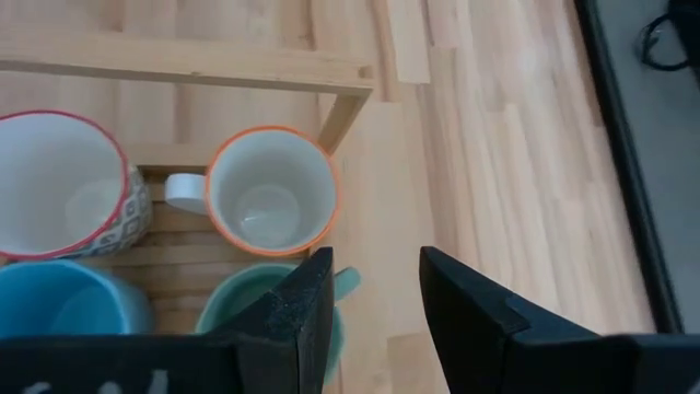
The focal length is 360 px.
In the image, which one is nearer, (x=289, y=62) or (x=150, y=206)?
(x=289, y=62)

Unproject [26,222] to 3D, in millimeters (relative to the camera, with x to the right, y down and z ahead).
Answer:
(-206, 15, 226)

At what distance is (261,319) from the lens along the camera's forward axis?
0.207ft

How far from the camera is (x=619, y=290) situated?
42.2 cm

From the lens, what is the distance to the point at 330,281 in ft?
0.298

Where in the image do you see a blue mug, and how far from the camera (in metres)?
[60,298], 0.257 metres

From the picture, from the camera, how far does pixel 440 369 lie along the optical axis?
344 millimetres

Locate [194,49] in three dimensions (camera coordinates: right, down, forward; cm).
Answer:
(-7.5, -7.3, 17.3)

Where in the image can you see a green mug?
(238,293)

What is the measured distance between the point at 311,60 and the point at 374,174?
0.635 ft

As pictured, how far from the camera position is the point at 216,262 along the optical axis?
1.016ft

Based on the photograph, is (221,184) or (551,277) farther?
(551,277)

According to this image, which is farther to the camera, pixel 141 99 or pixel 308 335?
pixel 141 99

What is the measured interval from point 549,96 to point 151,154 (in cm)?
46.8

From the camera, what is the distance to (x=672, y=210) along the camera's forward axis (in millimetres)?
1678

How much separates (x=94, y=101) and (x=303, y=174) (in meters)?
0.206

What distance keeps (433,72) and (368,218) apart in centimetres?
19.7

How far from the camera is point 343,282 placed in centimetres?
25.0

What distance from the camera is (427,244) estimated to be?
0.369 metres
